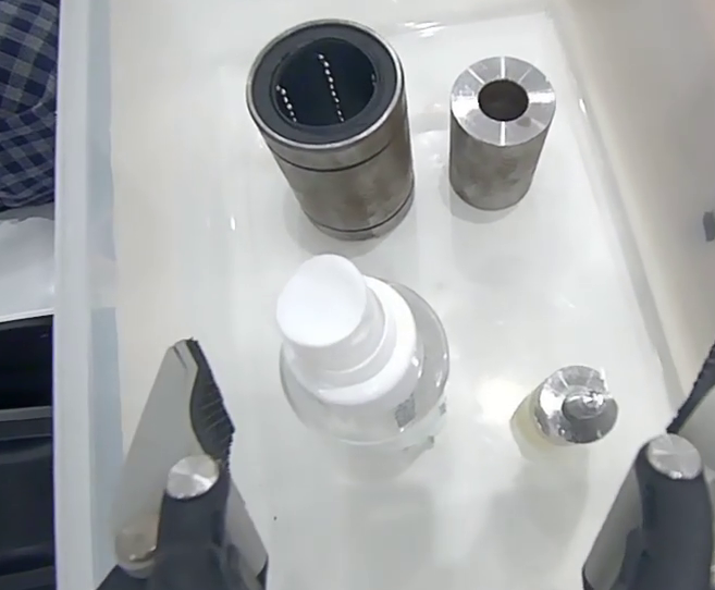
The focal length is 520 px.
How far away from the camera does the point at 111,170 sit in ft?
0.522

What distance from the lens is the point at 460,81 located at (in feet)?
0.629

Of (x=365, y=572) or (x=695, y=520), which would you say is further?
(x=365, y=572)

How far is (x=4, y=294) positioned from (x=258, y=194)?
0.391 m

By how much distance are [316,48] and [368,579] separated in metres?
0.192

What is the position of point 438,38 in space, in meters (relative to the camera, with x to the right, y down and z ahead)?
(0.038, -0.127, 0.259)

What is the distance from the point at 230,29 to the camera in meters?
0.258

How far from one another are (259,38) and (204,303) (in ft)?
0.428

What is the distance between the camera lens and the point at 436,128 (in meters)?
0.245

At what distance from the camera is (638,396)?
19.3 cm

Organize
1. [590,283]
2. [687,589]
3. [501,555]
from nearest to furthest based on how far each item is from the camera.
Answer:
[687,589] → [501,555] → [590,283]

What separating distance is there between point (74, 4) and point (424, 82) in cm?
14.4

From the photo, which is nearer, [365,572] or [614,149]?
[365,572]

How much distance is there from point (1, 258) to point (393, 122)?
50.3 cm

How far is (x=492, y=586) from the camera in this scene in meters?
0.182

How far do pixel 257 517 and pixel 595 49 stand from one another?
0.810 feet

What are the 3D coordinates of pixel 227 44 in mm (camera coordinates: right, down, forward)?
(-62, -119, 266)

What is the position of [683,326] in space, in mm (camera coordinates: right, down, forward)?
(125, 12, 183)

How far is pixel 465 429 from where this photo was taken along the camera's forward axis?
202mm

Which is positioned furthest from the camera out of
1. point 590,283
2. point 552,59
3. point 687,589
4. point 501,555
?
point 552,59

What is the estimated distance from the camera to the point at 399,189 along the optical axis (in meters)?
0.212

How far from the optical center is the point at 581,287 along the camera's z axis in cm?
21.1
